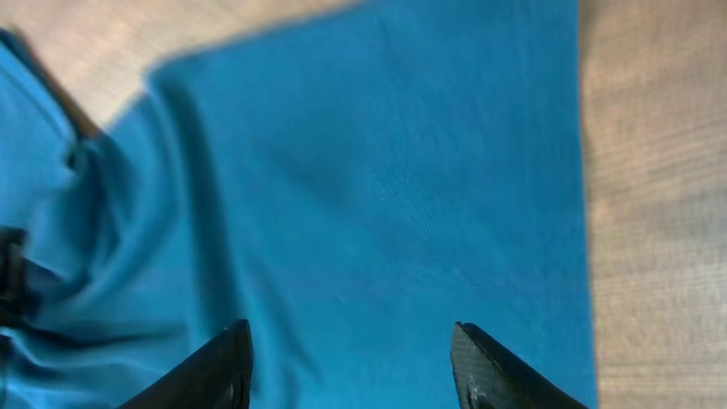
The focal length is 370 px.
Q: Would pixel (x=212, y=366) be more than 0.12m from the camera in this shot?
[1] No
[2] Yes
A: 1
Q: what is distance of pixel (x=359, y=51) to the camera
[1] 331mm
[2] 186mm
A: 2
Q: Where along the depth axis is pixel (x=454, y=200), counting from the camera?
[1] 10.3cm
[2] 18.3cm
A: 2
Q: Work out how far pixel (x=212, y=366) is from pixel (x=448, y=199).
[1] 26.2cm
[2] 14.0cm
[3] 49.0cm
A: 2
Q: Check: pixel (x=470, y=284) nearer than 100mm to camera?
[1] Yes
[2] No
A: 2
